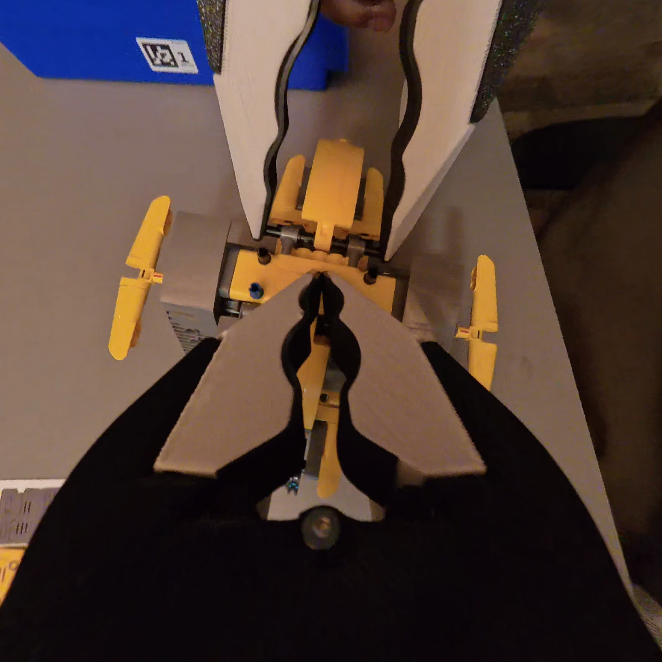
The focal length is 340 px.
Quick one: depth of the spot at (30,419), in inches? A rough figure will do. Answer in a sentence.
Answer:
In camera coordinates, the spot at (30,419) has a depth of 10 inches.
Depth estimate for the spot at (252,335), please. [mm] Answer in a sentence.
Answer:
Seen from the camera, the spot at (252,335) lies at a depth of 98 millimeters.
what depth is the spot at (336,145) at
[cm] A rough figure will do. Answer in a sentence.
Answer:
From the viewpoint of this photo, the spot at (336,145) is 17 centimeters away.
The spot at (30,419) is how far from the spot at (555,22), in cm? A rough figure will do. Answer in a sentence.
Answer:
In the real scene, the spot at (555,22) and the spot at (30,419) are separated by 191 centimeters, point to point.
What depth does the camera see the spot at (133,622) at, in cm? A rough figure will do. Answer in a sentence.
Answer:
The camera sees the spot at (133,622) at a depth of 4 centimeters.
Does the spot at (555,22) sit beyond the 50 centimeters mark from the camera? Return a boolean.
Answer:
True
